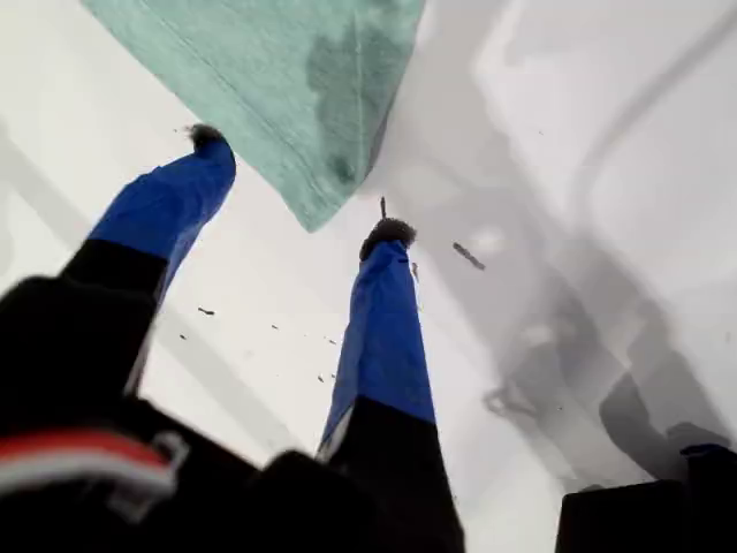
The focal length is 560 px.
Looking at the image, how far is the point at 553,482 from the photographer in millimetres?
258

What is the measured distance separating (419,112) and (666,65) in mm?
76

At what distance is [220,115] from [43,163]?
131mm

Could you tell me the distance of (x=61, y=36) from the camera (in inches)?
10.18

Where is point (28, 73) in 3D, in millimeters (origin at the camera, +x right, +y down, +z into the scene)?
(-166, -101, 281)

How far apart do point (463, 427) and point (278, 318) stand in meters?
0.103

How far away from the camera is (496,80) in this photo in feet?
0.600

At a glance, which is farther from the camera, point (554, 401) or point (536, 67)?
point (554, 401)

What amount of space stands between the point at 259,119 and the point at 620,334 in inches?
6.35

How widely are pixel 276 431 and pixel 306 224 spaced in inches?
5.52

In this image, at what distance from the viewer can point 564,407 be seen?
0.235 meters

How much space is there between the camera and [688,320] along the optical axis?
0.645 ft

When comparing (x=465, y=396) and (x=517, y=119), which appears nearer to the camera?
(x=517, y=119)

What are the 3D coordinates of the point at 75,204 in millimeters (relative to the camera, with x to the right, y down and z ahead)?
(-156, -39, 307)

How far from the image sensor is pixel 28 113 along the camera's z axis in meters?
0.294

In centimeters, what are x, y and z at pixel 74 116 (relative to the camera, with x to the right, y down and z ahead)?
(-14.2, -7.8, 27.8)

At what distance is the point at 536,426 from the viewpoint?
246 mm

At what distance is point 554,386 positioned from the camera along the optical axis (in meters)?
0.232

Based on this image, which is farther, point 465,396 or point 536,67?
point 465,396

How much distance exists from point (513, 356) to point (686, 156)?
3.90 inches

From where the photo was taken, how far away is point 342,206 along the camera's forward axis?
0.756 ft
